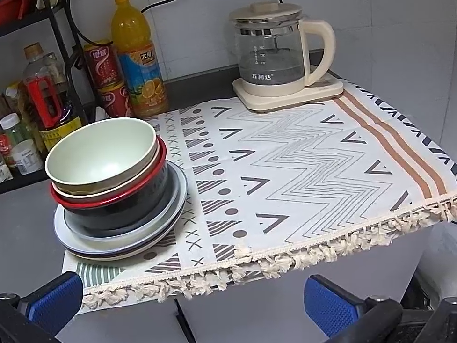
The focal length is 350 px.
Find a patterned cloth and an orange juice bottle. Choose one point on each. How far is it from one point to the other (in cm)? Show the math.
Patterned cloth: pixel (302, 186), depth ≈ 50.9 cm
Orange juice bottle: pixel (131, 32), depth ≈ 66.1 cm
Difference in the image plane ≈ 43.6 cm
Depth difference = 66.1 − 50.9 = 15.2 cm
Distance = √(difference in the image plane² + depth difference²) = √(43.6² + 15.2²) = 46.2 cm
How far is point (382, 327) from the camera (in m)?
0.072
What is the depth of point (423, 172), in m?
0.476
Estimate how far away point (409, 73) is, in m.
0.929
